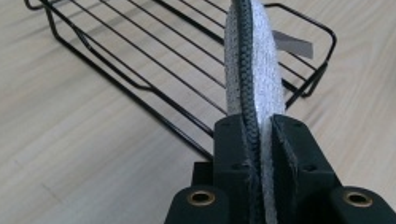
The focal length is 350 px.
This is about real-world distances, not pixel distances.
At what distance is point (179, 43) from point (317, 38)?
0.145 metres

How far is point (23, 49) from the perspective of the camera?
29.1 centimetres

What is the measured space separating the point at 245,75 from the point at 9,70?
22.2 centimetres

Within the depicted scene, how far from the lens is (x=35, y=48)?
0.963 feet

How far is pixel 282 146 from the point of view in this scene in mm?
89

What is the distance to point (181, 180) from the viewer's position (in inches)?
9.15

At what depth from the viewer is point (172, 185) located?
0.230 meters

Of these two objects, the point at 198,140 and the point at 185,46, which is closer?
the point at 198,140

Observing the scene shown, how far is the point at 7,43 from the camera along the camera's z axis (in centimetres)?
29.3

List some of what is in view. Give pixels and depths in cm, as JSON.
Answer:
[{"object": "rack", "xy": [129, 19], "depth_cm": 32.9}, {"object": "insole", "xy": [253, 67], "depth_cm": 12.8}]

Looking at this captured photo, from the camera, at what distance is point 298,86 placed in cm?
30.1

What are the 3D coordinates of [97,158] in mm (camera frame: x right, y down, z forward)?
(-67, 31, 236)

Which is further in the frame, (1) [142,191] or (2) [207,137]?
(2) [207,137]

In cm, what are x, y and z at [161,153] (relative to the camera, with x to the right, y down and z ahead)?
(-2.5, 2.9, 24.4)

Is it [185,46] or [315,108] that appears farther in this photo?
[185,46]

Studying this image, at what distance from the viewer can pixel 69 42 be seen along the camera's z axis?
0.990 ft

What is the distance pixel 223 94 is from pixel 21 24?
184 mm

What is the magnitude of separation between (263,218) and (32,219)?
6.61 inches
